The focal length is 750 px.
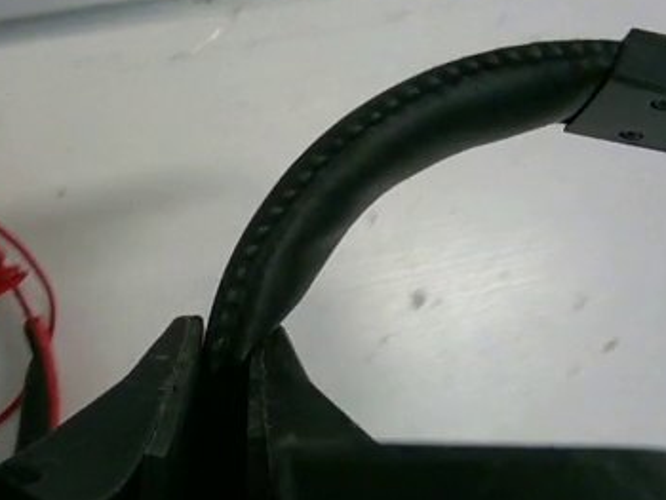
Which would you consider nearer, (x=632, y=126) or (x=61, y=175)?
(x=632, y=126)

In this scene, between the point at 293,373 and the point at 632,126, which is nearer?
the point at 293,373

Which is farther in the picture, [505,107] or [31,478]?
[505,107]

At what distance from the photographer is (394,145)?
0.132 meters

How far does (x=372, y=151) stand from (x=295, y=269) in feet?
0.080

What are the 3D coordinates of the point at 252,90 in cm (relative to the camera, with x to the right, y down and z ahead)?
(-4.0, -7.8, 36.0)

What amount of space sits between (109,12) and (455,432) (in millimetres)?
269

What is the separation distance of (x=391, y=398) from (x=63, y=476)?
0.301 m

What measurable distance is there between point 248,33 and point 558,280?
0.200 m

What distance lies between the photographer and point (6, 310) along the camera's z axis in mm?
319

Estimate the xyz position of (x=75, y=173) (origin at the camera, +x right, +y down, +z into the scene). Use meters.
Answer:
(-0.119, -0.035, 0.334)

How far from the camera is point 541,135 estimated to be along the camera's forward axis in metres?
0.399

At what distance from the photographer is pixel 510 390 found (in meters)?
0.381

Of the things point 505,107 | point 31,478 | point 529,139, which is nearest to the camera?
point 31,478

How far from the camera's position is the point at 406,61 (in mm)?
383

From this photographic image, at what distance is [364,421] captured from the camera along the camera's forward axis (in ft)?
1.180

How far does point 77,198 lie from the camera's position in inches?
13.13

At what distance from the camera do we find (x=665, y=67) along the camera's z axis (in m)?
0.148

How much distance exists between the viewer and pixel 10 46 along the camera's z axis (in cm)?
33.3

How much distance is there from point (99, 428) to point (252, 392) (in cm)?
2.4

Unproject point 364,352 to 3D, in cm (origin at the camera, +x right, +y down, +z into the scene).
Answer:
(1.4, 5.0, 36.3)

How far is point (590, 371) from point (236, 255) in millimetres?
310

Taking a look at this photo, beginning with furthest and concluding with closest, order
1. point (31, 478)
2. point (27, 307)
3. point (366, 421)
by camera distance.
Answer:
point (366, 421) > point (27, 307) > point (31, 478)
